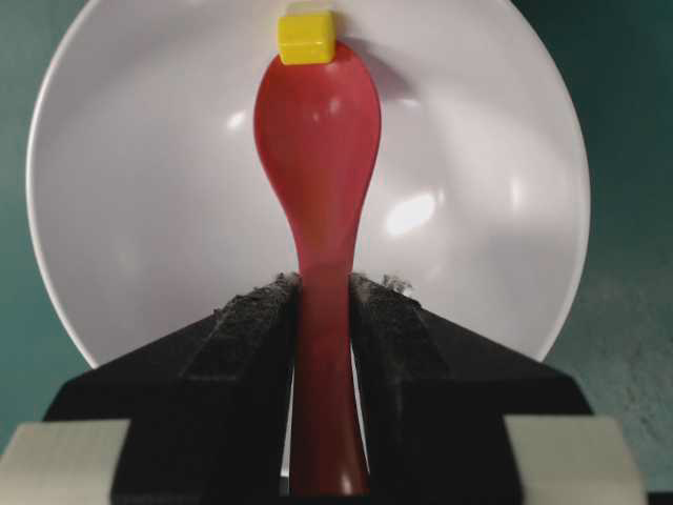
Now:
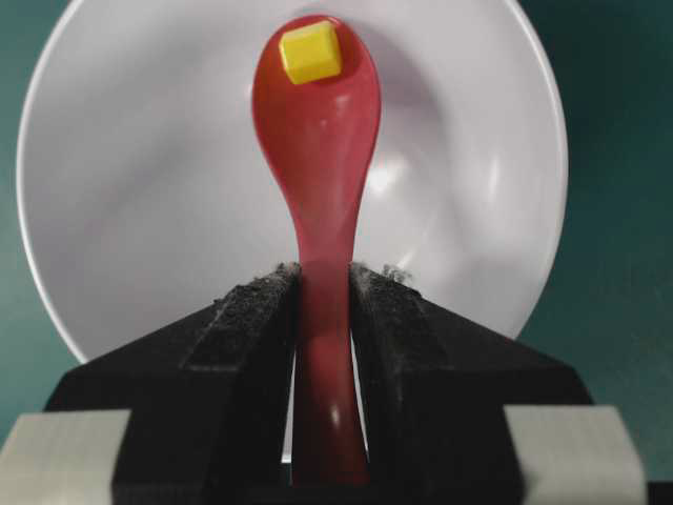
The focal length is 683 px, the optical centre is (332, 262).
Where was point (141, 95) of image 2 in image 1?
[154, 98]
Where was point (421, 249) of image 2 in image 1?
[422, 258]
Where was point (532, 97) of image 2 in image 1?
[562, 171]
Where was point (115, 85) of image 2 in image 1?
[128, 93]
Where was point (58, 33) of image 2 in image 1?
[75, 52]
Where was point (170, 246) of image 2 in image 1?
[176, 240]
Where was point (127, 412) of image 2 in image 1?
on the gripper
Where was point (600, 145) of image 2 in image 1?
[600, 166]
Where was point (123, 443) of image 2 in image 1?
on the gripper
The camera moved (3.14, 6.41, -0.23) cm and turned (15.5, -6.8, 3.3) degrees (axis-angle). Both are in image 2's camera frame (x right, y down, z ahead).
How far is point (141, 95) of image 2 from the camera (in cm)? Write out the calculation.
Same point in image 1: (154, 98)
Lens distortion: small
Without the rotation = (154, 98) rotated by (-15.5, 6.8, -3.3) degrees = (239, 295)
Parallax in y = 295 - 95 = 200 px
Pixels from centre = 295 - 262 = 33 px
Depth = (focal length * move down - pixels from centre * move ahead) / parallax = (683 * 6.41 - 33 * (-0.23)) / 200 = (4378.03 - (-7.59)) / 200 = 4385.62 / 200 = 21.9 cm
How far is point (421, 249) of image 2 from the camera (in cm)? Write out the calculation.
Same point in image 1: (422, 258)
Lens distortion: small
Without the rotation = (422, 258) rotated by (-15.5, 6.8, -3.3) degrees = (517, 441)
Parallax in y = 441 - 249 = 192 px
Pixels from centre = 441 - 262 = 179 px
Depth = (focal length * move down - pixels from centre * move ahead) / parallax = (683 * 6.41 - 179 * (-0.23)) / 192 = (4378.03 - (-41.17)) / 192 = 4419.2 / 192 = 23.0 cm
